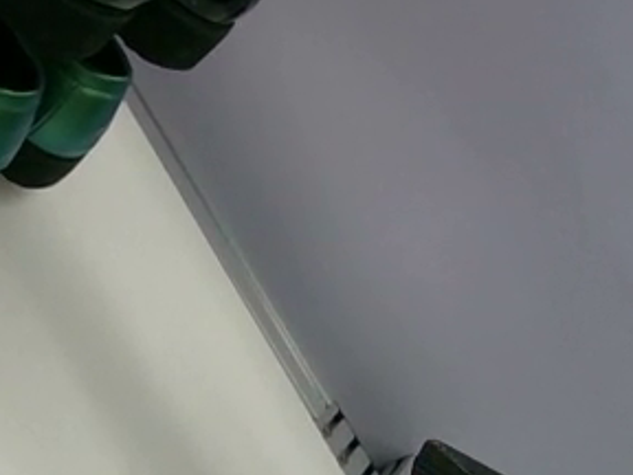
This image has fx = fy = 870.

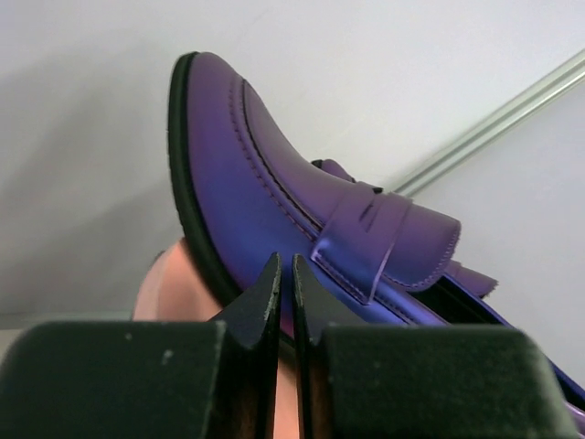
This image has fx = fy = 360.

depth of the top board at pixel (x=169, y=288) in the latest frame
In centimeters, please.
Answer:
14.2 cm
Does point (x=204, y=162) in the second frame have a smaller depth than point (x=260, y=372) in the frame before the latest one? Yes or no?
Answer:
Yes
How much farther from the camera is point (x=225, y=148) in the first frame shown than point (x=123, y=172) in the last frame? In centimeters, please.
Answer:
52.3 cm
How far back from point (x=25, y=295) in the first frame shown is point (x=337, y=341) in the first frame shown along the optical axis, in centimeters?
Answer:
29.1 cm
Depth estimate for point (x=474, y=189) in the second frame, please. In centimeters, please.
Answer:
59.0 cm
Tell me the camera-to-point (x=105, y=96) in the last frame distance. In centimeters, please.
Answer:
26.3 cm
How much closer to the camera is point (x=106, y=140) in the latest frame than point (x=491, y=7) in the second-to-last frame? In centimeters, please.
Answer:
43.7 cm
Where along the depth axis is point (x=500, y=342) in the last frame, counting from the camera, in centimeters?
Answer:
3.4 cm
